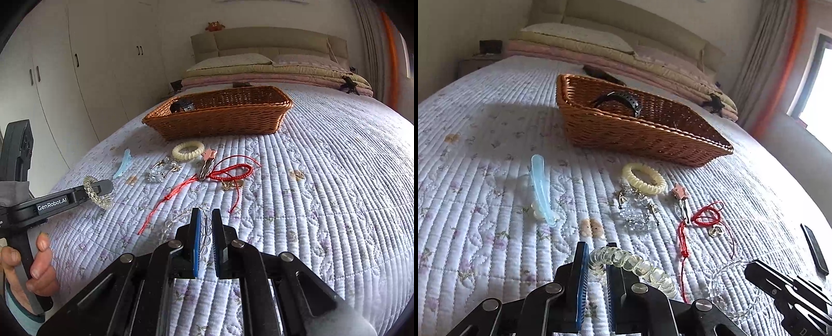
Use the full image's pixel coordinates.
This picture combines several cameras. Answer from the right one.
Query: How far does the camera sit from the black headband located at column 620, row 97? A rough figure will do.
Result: about 25 cm
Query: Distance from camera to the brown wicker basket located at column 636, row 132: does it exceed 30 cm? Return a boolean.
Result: false
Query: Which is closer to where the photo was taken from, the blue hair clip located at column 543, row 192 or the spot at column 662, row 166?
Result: the blue hair clip located at column 543, row 192
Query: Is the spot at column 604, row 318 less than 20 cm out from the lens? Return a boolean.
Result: true
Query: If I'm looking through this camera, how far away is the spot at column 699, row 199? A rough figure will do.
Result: about 27 cm
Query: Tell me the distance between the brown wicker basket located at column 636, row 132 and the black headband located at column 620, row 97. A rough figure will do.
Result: about 5 cm
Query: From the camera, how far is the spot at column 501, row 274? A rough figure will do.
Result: about 10 cm
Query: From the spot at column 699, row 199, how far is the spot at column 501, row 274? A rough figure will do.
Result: about 24 cm
